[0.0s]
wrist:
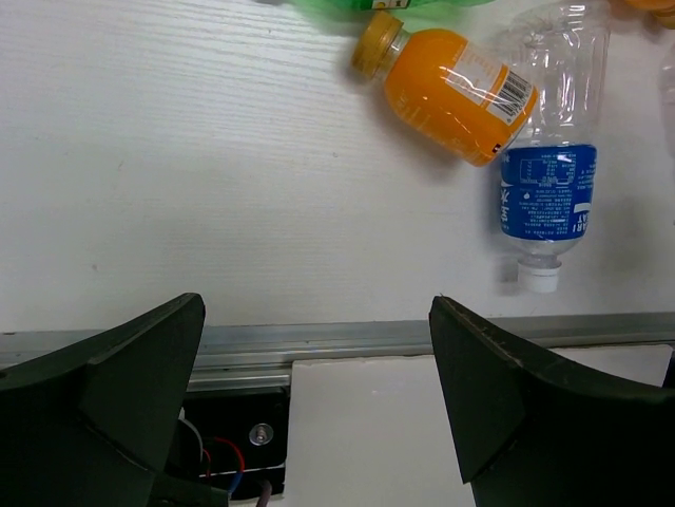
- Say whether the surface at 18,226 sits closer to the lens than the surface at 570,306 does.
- Yes.
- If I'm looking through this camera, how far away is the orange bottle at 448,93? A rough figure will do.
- 251 mm, roughly.
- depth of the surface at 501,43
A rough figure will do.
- I'd say 316 mm.
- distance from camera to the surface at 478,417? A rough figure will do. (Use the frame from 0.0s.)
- 102 mm.
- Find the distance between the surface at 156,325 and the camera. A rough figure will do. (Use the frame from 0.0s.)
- I'd estimate 113 mm.
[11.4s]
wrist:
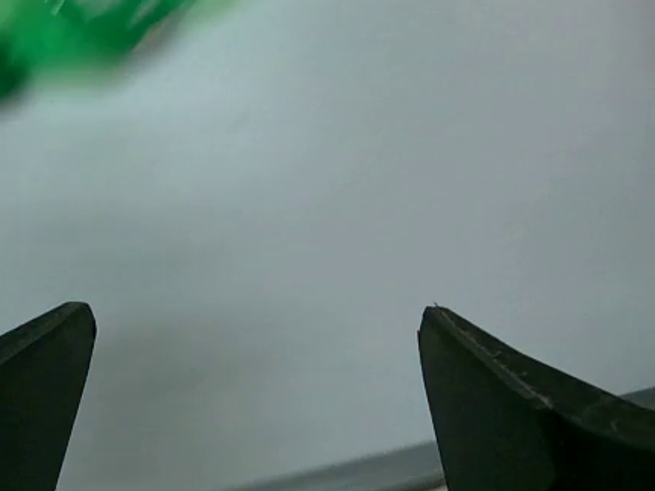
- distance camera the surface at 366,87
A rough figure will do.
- Close to 330 mm.
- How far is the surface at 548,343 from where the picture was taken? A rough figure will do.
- Roughly 399 mm.
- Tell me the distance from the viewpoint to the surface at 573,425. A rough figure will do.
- Its depth is about 78 mm.
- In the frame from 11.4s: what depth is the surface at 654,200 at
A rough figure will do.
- 415 mm.
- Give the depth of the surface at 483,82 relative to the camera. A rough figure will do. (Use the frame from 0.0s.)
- The surface at 483,82 sits about 249 mm away.
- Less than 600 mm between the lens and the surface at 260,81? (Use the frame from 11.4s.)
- Yes.
